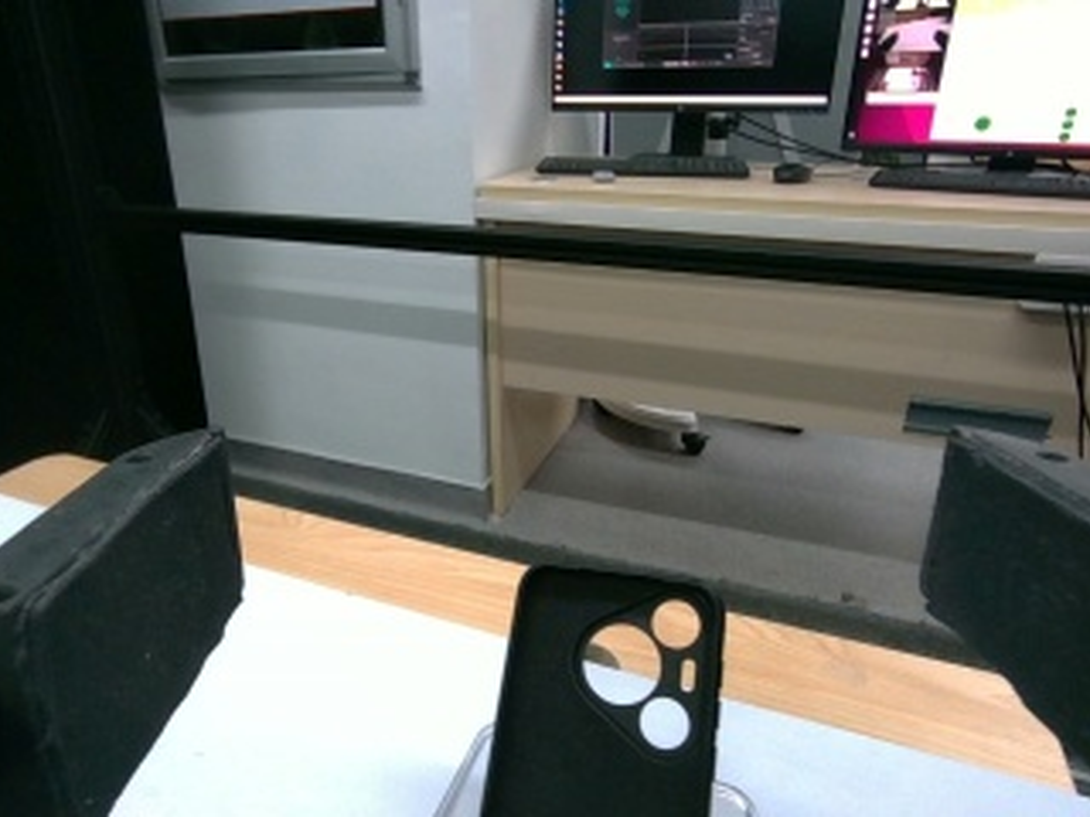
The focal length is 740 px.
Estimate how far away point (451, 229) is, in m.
1.138
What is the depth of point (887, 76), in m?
1.428
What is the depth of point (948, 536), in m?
0.089
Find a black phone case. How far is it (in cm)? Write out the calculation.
Position in the image: (573, 764)
Edges: (502, 690), (716, 705)
Size in the image = sqrt((716 - 502)**2 + (705 - 690)**2) = 215 px
Physical size ~ 7.7 cm
Depth = focal length * physical size / size in the image = 740 * 7.7 / 215 = 26.5 cm
